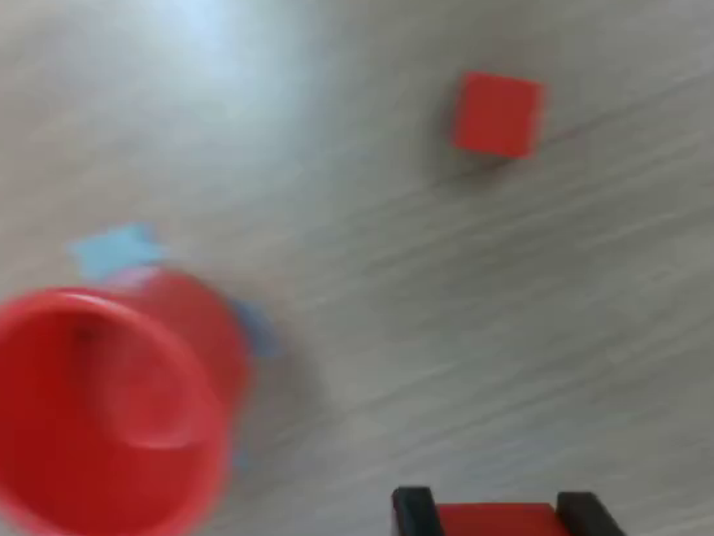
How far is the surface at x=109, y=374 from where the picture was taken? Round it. Roughly 0.33 m.
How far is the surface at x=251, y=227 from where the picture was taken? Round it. Roughly 0.31 m.
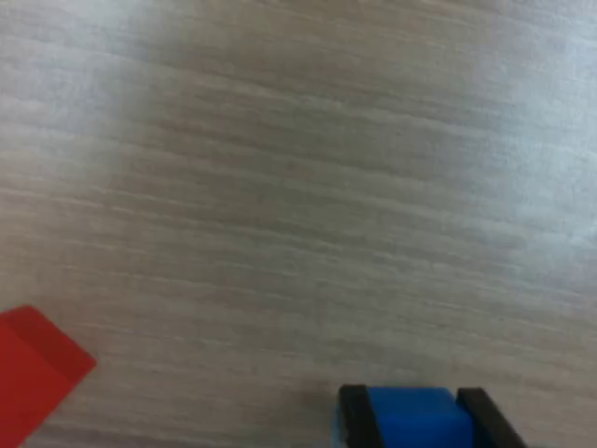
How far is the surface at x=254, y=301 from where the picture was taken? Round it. Roughly 0.17 m.
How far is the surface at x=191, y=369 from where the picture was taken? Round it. Roughly 0.17 m.
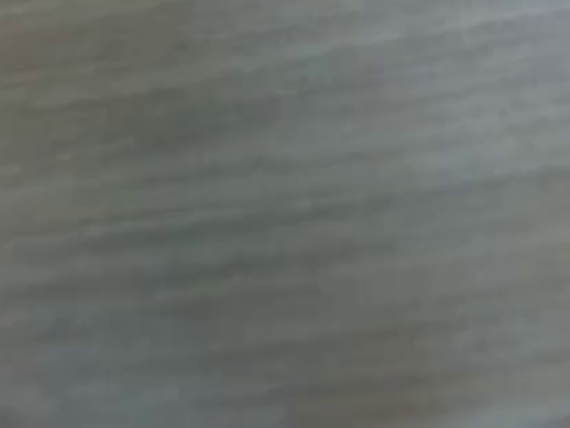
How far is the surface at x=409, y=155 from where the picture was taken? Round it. Roughly 0.17 m.
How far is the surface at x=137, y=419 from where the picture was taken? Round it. Roughly 0.18 m.
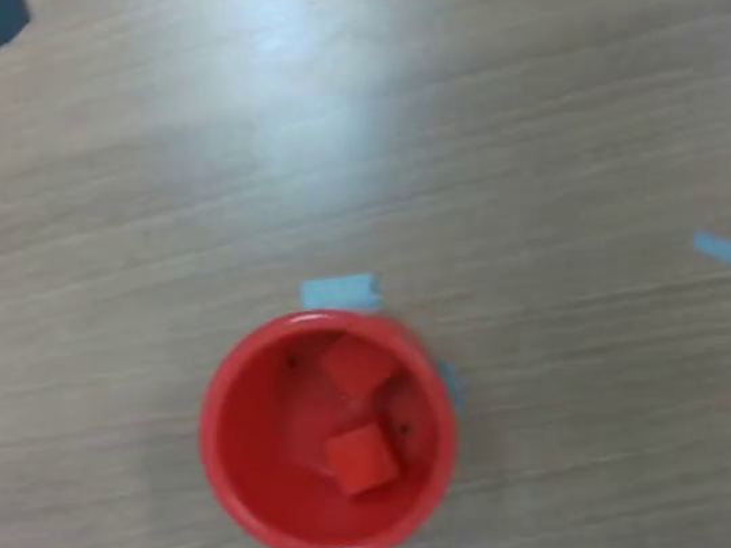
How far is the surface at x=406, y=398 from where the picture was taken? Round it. Roughly 0.36 m.
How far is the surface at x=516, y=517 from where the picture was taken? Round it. Roughly 0.37 m.
